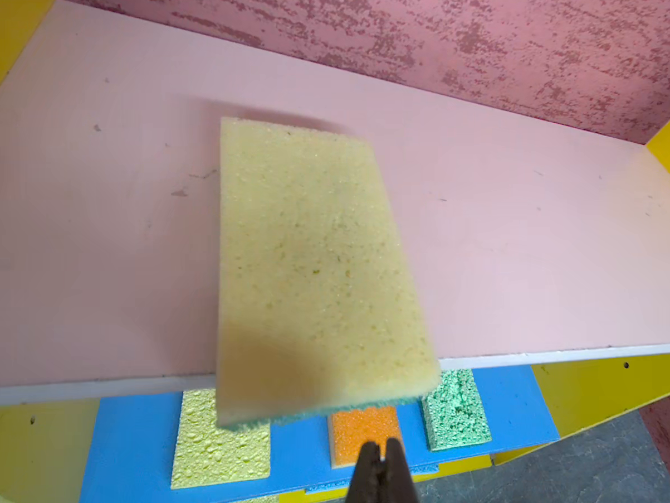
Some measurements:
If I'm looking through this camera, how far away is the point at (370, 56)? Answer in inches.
12.6 inches
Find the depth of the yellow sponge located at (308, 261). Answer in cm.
13.5 centimetres
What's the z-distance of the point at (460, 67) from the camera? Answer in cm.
32.9 centimetres
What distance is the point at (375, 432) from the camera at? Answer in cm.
37.2 centimetres
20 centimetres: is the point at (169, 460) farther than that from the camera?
Yes
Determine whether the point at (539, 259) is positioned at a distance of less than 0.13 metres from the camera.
No
